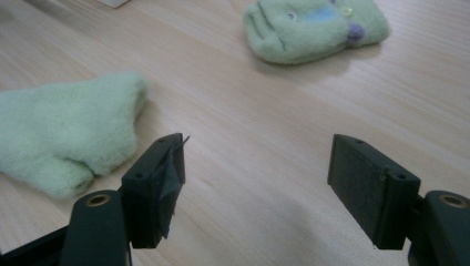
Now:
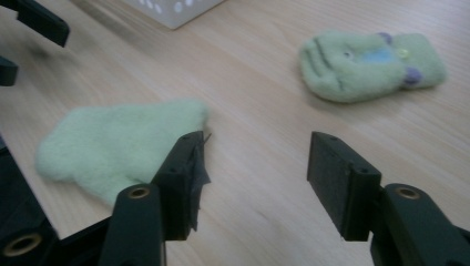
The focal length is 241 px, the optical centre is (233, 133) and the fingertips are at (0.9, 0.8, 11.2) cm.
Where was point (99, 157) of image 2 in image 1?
[22, 139]
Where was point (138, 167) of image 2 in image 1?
[65, 145]
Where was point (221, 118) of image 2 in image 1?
[164, 91]
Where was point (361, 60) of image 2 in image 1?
[305, 19]
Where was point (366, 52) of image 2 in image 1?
[309, 11]
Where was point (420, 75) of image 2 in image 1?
[363, 31]
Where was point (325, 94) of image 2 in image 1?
[269, 56]
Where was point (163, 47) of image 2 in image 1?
[104, 26]
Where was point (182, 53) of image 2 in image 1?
[124, 31]
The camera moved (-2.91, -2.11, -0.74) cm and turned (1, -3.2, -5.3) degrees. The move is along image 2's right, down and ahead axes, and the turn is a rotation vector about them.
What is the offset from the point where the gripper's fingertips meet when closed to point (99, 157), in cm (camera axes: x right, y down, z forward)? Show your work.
In image 1: (22, 139)
Lens distortion: small
Without the rotation = (22, 139) rotated by (-1, 3.2, 5.3) degrees = (45, 125)
Disparity in x = 45 − 99 = -54 px
Pixels from centre = 45 − 233 = -188 px
Depth = (focal length × move right − pixels from centre × move ahead) / disparity = (241 × (-2.91) − (-188) × (-0.74)) / (-54) = (-701.31 − 139.12) / (-54) = -840.43 / (-54) = 15.6 cm
Right of the camera = (x − centre x) × depth / focal length = (99 − 233) × 15.6 / 241 = -8.7 cm
Down from the camera = (y − centre y) × depth / focal length = (157 − 133) × 15.6 / 241 = 1.6 cm
From the fingertips = (right, down, depth) − fingertips = (-8.7, 1.6, 15.6) − (0.9, 0.8, 11.2) = (-9.6, 0.8, 4.4) cm
If I closed now, would that point be between the fingertips? no
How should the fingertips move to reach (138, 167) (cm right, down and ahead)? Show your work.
In image 1: (65, 145)
Lens distortion: small
Without the rotation = (65, 145) rotated by (-1, 3.2, 5.3) degrees = (84, 134)
Disparity in x = 84 − 138 = -54 px
Pixels from centre = 84 − 233 = -149 px
Depth = (focal length × move right − pixels from centre × move ahead) / disparity = (241 × (-2.91) − (-149) × (-0.74)) / (-54) = (-701.31 − 110.26) / (-54) = -811.57 / (-54) = 15.0 cm
Right of the camera = (x − centre x) × depth / focal length = (138 − 233) × 15.0 / 241 = -5.9 cm
Down from the camera = (y − centre y) × depth / focal length = (167 − 133) × 15.0 / 241 = 2.1 cm
From the fingertips = (right, down, depth) − fingertips = (-5.9, 2.1, 15.0) − (0.9, 0.8, 11.2) = (-6.8, 1.3, 3.8) cm
If I closed now, would that point be between the fingertips? no
